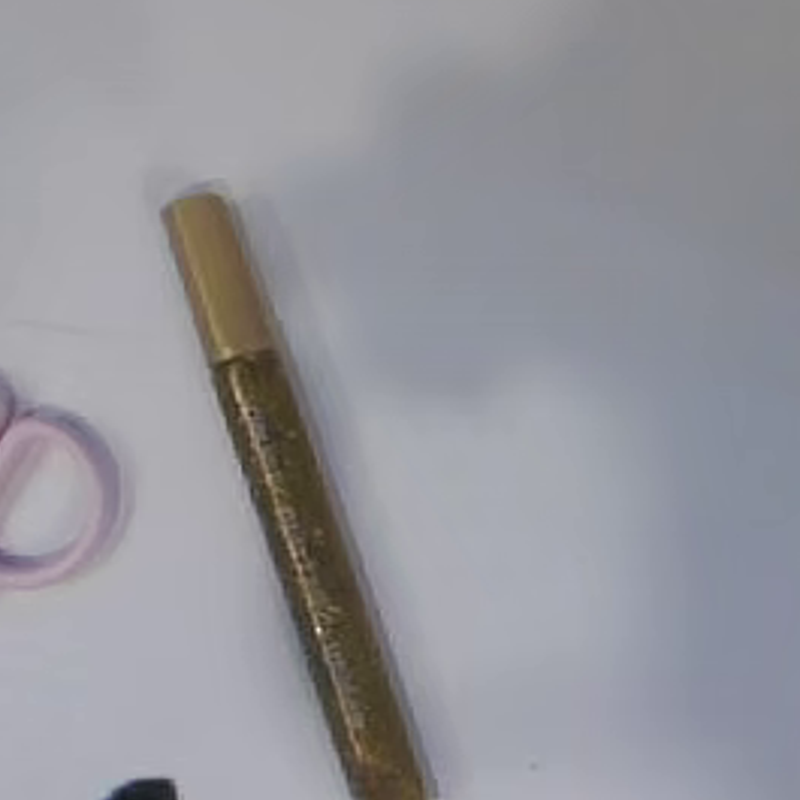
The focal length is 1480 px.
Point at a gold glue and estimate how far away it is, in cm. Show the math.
Location: (300, 520)
Opposite edges: (261, 523), (335, 498)
Size in the image = sqrt((335 - 261)^2 + (523 - 498)^2) = 78 px
True size: about 1.5 cm
Distance = focal length * true size / size in the image = 1480 * 1.5 / 78 = 28.5 cm
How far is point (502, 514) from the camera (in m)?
0.297
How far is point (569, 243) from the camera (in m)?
0.295
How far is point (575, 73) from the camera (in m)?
0.294
